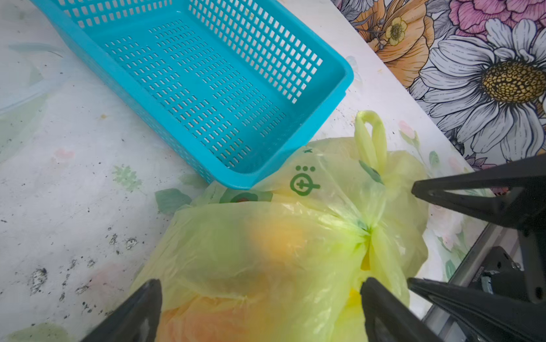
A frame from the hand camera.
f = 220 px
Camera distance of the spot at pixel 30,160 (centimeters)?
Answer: About 21.2 centimeters
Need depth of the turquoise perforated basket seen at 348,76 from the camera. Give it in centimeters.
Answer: About 30.1 centimeters
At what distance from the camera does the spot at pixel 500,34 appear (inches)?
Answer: About 19.3 inches
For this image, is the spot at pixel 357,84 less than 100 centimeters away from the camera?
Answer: Yes
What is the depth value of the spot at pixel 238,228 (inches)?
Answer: About 5.6 inches
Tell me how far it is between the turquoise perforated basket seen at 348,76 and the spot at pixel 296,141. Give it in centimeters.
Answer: About 15.0 centimeters
